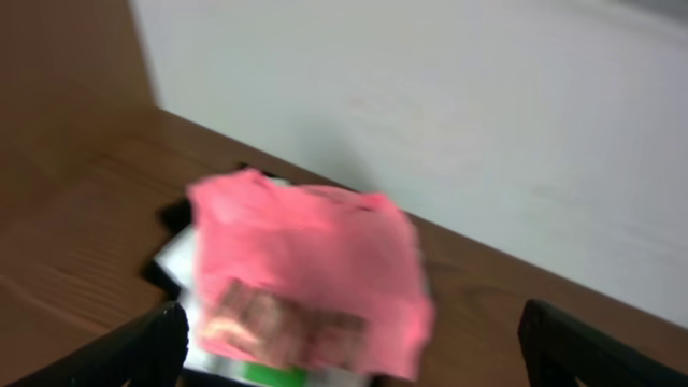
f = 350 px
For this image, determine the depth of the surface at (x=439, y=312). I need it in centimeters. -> 49.2 centimeters
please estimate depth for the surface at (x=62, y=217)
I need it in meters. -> 0.463 meters
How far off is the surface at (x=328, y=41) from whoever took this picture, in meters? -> 0.432 meters
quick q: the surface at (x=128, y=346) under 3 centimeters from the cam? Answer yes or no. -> no
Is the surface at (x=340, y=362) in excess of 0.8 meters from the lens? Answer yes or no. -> no
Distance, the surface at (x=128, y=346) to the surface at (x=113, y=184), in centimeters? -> 53.2 centimeters
